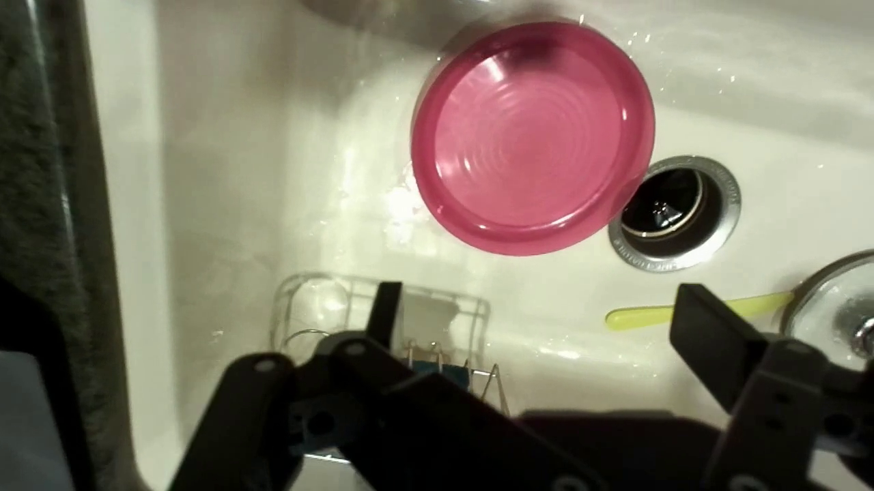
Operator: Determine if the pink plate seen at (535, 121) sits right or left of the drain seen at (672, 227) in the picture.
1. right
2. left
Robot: 2
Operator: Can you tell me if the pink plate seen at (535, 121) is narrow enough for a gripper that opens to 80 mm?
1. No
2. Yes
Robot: 1
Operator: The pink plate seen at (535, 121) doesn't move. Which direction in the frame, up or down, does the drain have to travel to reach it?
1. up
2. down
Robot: 1
